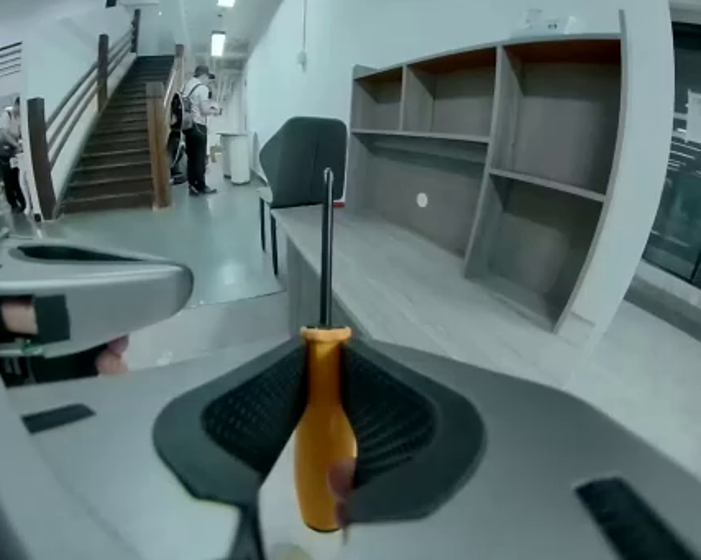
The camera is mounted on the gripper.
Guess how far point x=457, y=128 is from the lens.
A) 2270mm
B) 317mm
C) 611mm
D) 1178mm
C

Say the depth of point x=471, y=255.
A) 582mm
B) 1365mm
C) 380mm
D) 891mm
A

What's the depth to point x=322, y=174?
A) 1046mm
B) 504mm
A

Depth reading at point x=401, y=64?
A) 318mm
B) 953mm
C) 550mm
C

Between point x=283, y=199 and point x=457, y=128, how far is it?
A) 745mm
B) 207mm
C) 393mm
A

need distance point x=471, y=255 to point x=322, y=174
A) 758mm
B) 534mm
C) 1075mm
A

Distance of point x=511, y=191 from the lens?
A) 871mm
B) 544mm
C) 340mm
B

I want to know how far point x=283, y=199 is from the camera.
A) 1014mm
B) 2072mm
A

